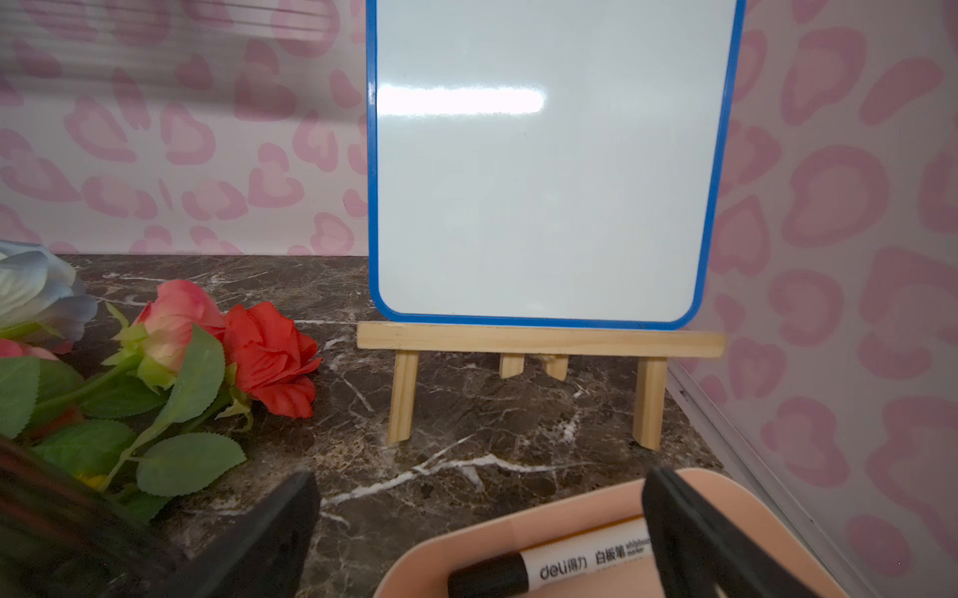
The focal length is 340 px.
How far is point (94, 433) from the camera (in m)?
0.195
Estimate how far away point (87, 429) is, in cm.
19.5
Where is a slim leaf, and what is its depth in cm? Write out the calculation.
Pixel: (184, 462)
Edge pixels: (179, 435), (198, 490)
Apparent span = sqrt((198 - 179)**2 + (490 - 435)**2) = 58 px
Actual span ~ 3.4 cm
Depth = focal length * actual span / apparent span = 340 * 3.4 / 58 = 19.9 cm
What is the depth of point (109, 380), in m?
0.216
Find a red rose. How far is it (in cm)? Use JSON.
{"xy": [271, 352], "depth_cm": 23.4}
